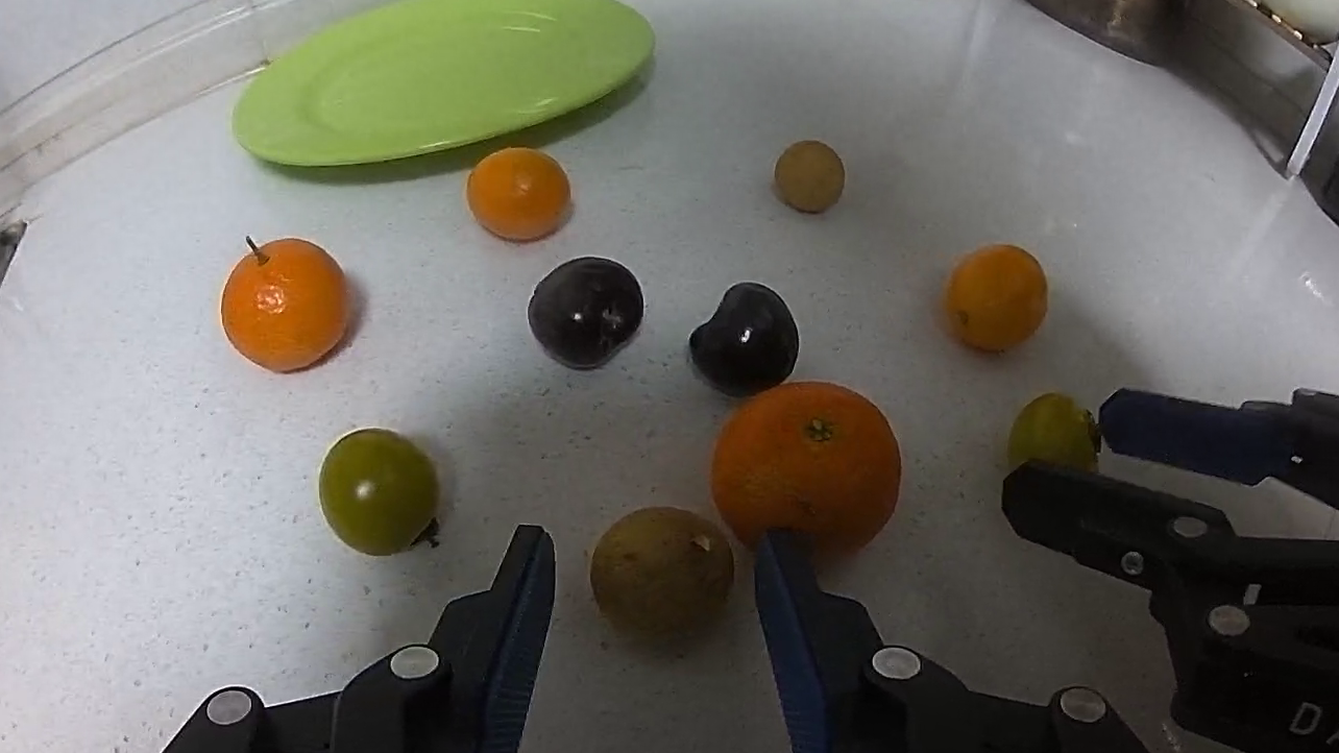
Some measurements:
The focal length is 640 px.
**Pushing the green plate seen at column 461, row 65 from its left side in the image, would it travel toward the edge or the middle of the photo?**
the middle

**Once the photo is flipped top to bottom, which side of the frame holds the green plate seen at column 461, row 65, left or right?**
left

